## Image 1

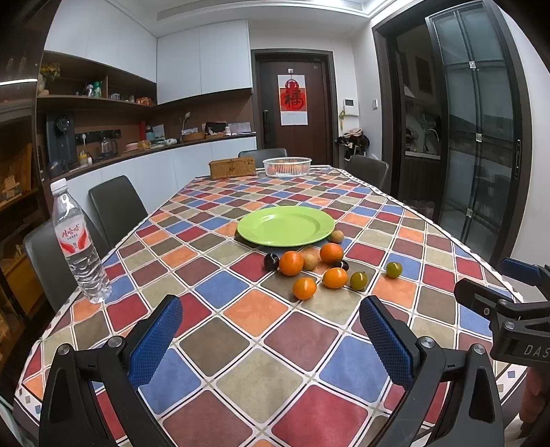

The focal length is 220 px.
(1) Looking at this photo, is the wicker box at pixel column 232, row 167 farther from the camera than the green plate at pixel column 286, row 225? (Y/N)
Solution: Y
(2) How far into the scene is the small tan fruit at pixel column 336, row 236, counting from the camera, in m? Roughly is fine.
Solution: 0.42 meters
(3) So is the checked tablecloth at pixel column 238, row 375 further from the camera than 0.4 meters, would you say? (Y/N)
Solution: N
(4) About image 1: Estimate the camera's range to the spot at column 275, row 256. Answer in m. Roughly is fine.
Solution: 0.36 meters
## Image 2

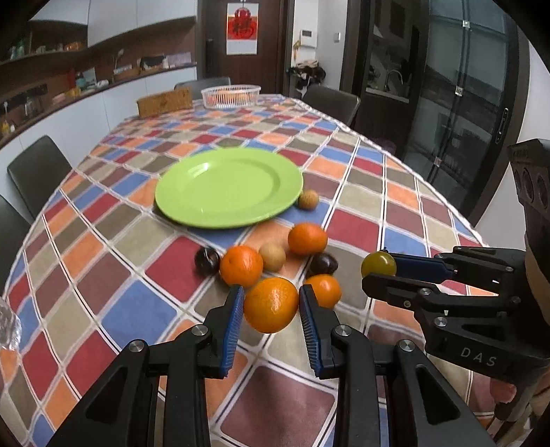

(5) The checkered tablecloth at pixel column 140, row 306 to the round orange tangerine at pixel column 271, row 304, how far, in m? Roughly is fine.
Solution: 0.15 meters
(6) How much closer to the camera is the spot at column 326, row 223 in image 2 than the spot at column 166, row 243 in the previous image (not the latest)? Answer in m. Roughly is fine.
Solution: 0.20 meters
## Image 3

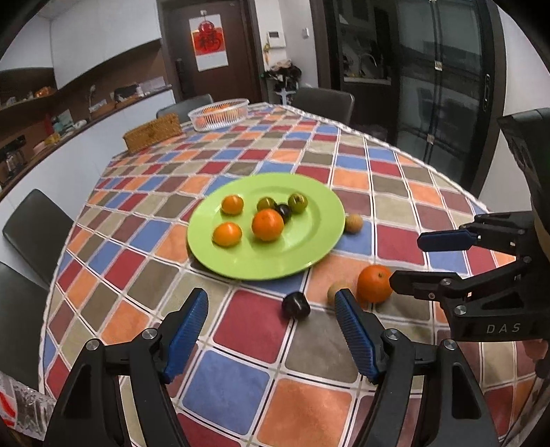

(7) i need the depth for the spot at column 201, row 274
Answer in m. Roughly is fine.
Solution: 0.25 meters
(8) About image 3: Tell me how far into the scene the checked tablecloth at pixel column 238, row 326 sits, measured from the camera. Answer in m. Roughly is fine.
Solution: 0.20 meters
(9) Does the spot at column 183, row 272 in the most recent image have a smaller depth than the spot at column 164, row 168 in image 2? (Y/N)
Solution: Y
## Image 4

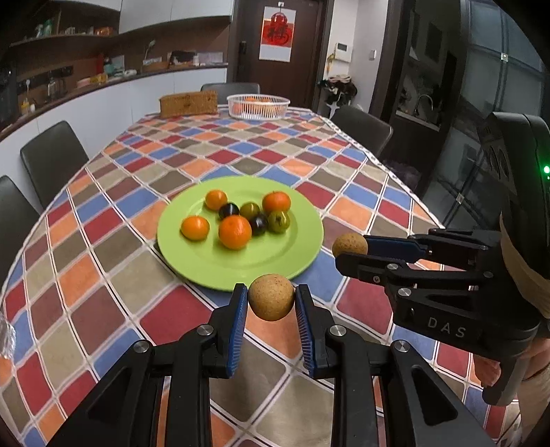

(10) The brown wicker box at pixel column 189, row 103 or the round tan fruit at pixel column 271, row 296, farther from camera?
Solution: The brown wicker box
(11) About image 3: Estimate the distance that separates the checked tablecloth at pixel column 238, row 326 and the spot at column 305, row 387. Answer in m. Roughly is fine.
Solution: 0.09 meters
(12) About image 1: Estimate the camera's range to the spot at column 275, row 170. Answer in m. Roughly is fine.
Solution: 1.07 meters
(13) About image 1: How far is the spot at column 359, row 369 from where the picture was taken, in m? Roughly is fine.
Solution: 0.18 meters
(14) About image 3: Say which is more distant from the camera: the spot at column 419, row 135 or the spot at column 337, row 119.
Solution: The spot at column 419, row 135
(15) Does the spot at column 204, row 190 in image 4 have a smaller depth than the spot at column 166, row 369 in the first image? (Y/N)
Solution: N
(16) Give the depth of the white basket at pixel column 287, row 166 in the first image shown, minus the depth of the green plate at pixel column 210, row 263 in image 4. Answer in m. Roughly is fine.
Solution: 0.81 meters
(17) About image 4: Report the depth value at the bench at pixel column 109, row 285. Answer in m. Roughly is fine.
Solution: 0.20 meters
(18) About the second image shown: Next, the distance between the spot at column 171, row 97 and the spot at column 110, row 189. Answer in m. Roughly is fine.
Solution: 0.67 meters
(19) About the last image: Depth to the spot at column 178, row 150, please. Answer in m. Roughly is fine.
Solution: 0.49 meters
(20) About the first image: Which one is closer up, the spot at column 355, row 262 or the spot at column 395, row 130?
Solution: The spot at column 355, row 262
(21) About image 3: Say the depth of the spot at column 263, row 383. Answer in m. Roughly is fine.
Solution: 0.15 meters
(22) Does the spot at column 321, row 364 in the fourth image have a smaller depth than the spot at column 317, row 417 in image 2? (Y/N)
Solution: Y
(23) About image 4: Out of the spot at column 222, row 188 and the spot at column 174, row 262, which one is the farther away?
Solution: The spot at column 222, row 188
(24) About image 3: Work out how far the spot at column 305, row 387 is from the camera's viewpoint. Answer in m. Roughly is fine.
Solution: 0.15 meters
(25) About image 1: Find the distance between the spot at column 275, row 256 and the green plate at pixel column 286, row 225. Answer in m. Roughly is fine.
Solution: 0.16 meters
